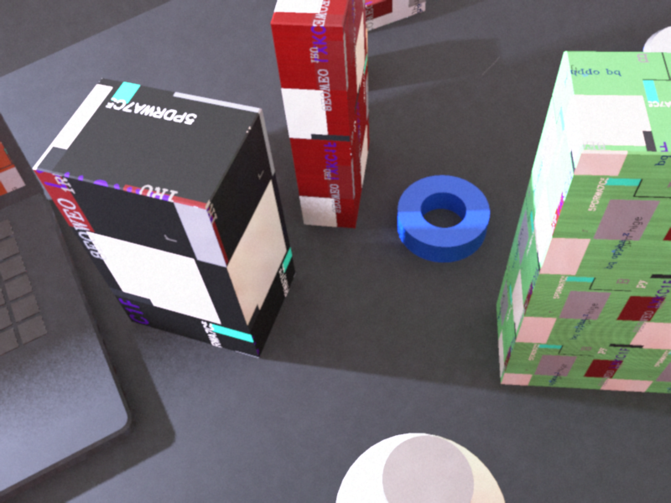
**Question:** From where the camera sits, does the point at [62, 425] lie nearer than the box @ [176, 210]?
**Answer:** No

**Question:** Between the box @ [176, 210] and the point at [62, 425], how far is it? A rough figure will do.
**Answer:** 18 cm

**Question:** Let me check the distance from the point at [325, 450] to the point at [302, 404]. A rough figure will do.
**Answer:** 3 cm

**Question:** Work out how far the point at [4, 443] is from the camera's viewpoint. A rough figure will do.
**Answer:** 40 cm

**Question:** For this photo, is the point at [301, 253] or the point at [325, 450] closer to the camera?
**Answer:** The point at [325, 450]

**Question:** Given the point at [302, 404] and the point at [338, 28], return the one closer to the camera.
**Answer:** The point at [338, 28]

